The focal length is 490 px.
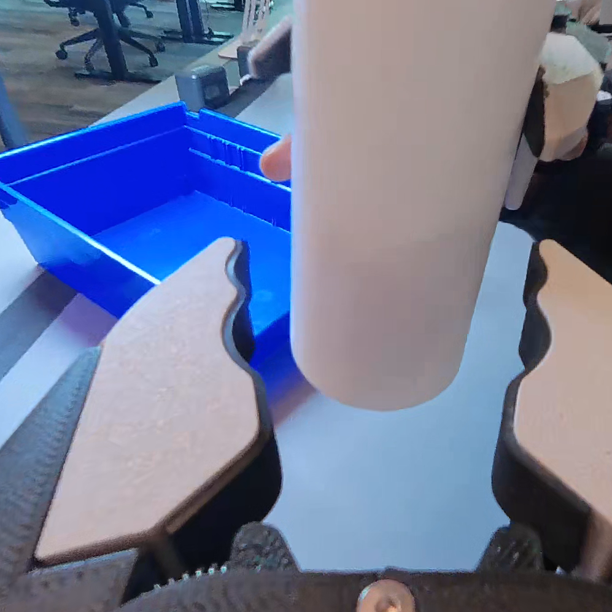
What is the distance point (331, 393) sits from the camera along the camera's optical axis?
0.178 meters

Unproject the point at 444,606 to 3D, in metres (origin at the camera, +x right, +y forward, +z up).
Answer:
(0.015, 0.051, -0.030)

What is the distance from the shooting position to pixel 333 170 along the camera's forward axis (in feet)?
0.423

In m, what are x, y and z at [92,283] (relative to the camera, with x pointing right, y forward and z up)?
(-0.162, 0.433, 0.021)

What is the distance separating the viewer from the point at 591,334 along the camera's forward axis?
8.4 cm

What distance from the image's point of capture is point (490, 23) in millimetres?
98

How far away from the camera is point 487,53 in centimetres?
10.3

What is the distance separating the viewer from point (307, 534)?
30.1 centimetres

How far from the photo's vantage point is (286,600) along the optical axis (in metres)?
0.054

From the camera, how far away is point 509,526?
0.194ft

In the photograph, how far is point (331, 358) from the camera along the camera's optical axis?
168mm

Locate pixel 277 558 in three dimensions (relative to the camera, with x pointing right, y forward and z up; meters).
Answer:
(-0.002, 0.061, -0.029)
